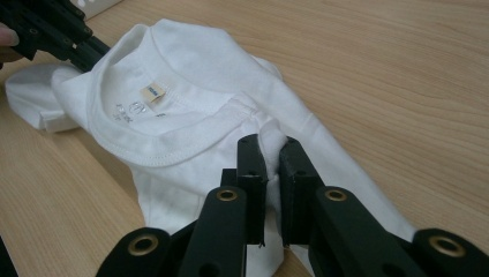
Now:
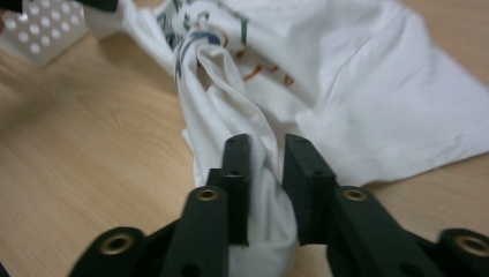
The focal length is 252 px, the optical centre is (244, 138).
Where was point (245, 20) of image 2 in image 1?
moved
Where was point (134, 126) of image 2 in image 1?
hidden
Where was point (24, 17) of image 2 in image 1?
out of view
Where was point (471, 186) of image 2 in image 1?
[400, 183]
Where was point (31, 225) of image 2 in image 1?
[13, 171]
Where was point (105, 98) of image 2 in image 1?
hidden
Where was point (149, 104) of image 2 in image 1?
hidden
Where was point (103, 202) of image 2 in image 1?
[79, 159]
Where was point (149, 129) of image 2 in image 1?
hidden
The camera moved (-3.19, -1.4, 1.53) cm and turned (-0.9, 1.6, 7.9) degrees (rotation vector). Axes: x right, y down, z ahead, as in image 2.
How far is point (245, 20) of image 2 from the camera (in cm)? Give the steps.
Same point in image 1: it moved, so can't triangulate
Depth ~ 17.9 cm
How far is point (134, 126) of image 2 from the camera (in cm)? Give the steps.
Same point in image 1: hidden, so can't triangulate
Depth ~ 21.8 cm
